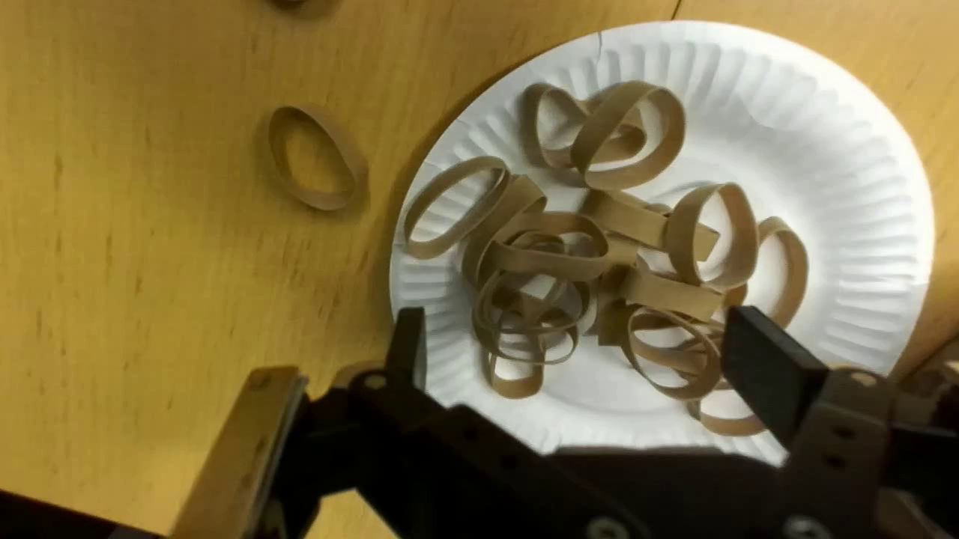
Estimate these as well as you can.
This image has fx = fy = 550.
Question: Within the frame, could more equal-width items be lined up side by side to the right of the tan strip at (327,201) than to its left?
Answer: Yes

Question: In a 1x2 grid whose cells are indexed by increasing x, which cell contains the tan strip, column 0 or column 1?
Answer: Column 0

